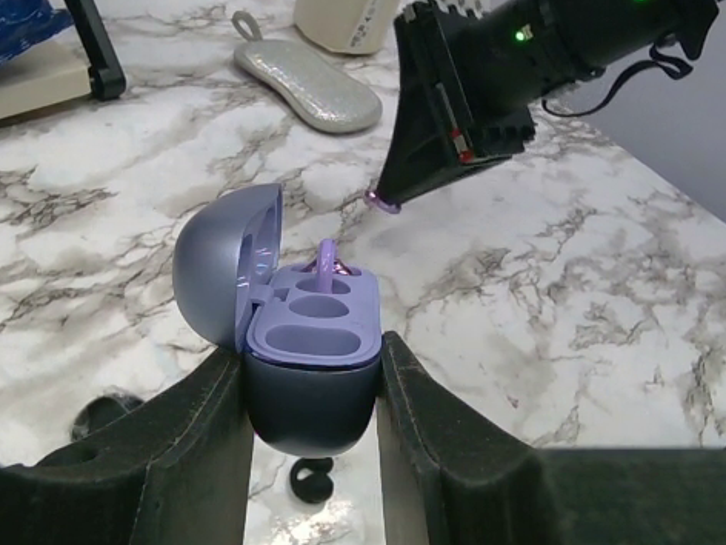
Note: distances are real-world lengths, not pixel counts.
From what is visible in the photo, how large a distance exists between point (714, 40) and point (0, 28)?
2.196 feet

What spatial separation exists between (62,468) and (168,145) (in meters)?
0.430

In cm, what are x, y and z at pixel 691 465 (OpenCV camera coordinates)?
(1.8, 1.1, 3.4)

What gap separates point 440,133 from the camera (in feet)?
1.163

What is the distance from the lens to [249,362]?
119mm

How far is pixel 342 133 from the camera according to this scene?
0.547m

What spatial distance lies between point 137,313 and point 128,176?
0.126m

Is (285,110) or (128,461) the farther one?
(285,110)

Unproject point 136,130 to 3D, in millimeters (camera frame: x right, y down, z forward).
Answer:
(-178, -111, 463)

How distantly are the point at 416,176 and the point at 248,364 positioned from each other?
0.943ft

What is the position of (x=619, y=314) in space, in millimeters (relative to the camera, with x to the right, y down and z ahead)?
(204, 34, 486)

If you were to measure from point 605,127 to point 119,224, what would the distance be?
0.606m

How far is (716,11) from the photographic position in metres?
0.283

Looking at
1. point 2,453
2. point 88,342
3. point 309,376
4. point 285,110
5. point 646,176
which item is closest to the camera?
point 309,376

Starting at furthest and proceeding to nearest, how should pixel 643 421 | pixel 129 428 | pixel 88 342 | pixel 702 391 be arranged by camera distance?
pixel 702 391, pixel 643 421, pixel 88 342, pixel 129 428

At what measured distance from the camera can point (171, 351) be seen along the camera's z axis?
337 mm

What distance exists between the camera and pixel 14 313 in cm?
32.4

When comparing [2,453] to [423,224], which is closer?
[2,453]

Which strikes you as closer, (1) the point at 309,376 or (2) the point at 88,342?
(1) the point at 309,376

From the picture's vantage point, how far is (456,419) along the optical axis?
0.090 m

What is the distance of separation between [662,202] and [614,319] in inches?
9.03

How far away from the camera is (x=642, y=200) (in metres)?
0.632

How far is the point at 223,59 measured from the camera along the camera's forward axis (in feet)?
1.897
